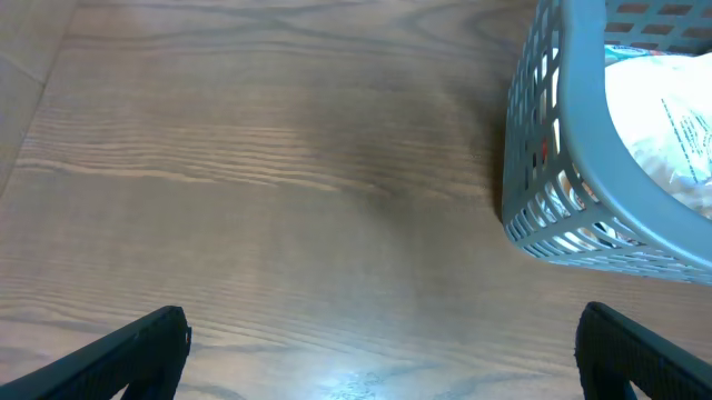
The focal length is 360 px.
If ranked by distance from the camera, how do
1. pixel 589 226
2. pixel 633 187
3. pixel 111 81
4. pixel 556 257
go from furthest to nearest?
pixel 111 81 → pixel 556 257 → pixel 589 226 → pixel 633 187

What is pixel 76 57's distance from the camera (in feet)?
1.748

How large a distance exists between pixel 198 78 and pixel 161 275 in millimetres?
272

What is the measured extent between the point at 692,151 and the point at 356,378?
0.351 m

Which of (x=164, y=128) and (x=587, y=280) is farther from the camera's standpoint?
(x=164, y=128)

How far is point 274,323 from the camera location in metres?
0.401

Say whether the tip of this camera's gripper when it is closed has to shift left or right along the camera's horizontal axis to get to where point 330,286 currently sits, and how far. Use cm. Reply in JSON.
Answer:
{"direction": "left", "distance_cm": 3.0}

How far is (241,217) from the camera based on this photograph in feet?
1.441

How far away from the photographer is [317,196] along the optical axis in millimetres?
439

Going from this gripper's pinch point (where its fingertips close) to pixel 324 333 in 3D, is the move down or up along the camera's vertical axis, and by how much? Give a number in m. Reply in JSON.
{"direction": "down", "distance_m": 0.112}

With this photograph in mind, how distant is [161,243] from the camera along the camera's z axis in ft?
1.436

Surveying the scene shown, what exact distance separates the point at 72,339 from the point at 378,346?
35.3 cm

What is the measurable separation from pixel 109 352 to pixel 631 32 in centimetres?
50.2

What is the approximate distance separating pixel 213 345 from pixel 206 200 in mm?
171

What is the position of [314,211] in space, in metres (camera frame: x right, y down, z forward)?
(-0.053, 0.013, 0.434)

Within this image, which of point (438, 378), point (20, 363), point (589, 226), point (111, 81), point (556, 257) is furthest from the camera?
point (111, 81)

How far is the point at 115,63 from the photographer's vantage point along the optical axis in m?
0.523

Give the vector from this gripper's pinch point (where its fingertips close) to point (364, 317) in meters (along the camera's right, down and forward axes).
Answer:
(0.007, 0.094, 0.300)

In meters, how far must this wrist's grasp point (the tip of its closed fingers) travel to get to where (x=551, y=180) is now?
0.182

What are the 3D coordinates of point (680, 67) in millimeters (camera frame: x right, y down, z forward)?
(255, -106, 283)

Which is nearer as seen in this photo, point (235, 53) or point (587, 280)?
point (587, 280)

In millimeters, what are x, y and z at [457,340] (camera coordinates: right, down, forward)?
(105, 148, 381)

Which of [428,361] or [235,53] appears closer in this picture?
[428,361]

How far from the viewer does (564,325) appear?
1.237 feet

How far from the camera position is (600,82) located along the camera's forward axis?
0.150 m

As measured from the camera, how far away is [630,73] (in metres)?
0.286

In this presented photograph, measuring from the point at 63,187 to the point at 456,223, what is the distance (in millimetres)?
506
